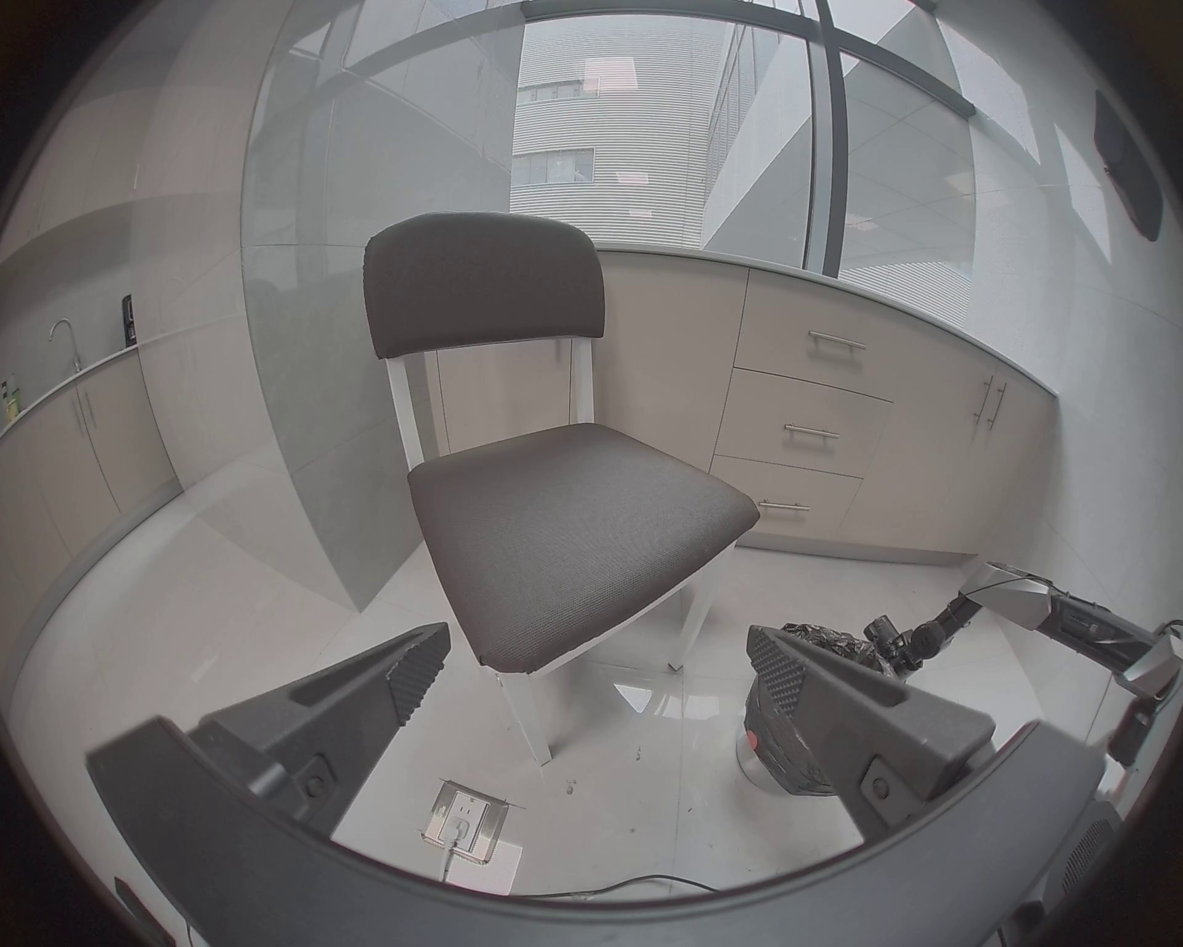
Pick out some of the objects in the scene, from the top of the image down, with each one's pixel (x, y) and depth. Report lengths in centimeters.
beige drawer cabinet: [802, 329], 59.1 cm
beige drawer cabinet: [774, 419], 70.7 cm
beige drawer cabinet: [790, 501], 80.6 cm
dark brown chair: [542, 545], 30.4 cm

